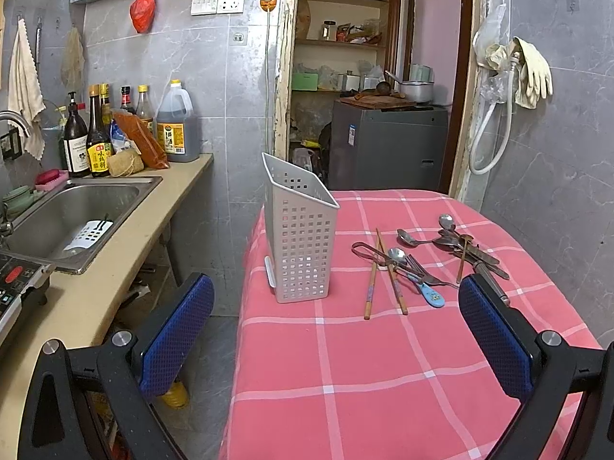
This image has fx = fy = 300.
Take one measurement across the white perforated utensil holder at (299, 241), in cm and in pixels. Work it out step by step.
Real span: about 18.2 cm
Opposite edges: (300, 167), (302, 301)
Span in the image = sqrt((302 - 300)^2 + (301 - 167)^2) = 134 px
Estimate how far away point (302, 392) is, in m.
0.230
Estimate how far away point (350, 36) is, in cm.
203.2
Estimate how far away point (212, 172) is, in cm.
93.5
